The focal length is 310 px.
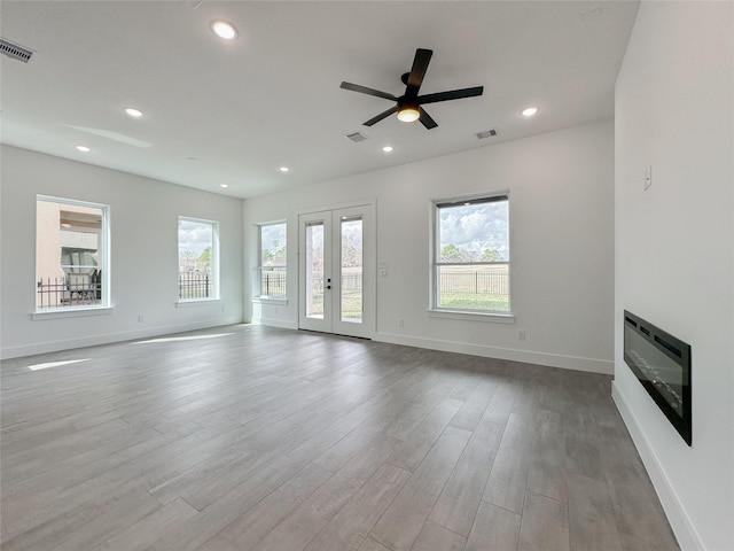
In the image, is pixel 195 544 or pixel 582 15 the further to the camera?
pixel 582 15

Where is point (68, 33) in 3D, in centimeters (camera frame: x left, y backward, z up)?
(214, -219, 173)

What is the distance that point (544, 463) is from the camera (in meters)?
1.90

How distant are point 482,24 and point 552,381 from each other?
334 cm

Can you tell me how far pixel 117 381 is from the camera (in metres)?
3.31

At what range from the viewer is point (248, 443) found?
2.13 meters

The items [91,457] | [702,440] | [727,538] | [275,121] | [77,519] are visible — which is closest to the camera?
[727,538]

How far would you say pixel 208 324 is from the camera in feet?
21.7

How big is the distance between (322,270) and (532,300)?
3.66 m

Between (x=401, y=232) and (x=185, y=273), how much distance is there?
4.59 meters

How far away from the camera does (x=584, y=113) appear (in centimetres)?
337

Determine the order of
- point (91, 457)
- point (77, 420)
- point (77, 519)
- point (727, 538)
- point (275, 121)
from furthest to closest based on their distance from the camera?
point (275, 121) > point (77, 420) > point (91, 457) > point (77, 519) > point (727, 538)

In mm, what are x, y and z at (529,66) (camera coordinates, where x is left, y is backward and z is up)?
(-1360, -2568, 1755)

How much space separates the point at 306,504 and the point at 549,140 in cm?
449

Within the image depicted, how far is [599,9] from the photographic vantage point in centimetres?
201

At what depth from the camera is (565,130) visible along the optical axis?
374 centimetres

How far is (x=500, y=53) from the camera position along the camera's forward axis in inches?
95.4

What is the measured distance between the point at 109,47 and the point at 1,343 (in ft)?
14.6

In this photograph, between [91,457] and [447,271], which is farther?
[447,271]

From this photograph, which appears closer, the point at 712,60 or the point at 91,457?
the point at 712,60

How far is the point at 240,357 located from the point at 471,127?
14.0 ft

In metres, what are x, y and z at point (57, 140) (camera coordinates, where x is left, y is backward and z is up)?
(4.06, -4.02, 1.77)

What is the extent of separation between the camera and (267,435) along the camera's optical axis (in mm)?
2230
